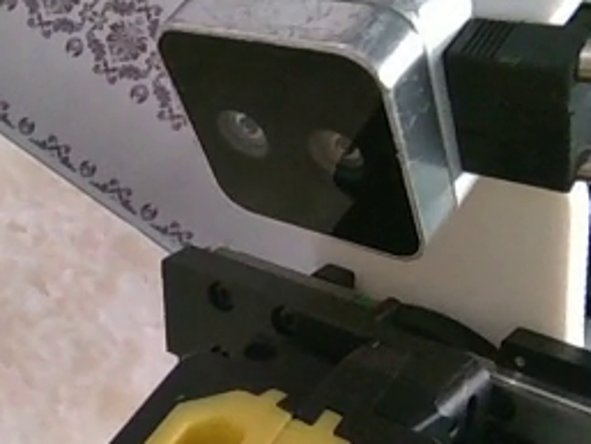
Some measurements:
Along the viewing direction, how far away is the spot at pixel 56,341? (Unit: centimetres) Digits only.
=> 49.8
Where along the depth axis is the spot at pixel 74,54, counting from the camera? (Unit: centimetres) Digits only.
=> 67.3
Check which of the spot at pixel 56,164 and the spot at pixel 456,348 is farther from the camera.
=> spot at pixel 56,164
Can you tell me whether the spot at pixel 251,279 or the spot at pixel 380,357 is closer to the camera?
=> spot at pixel 380,357
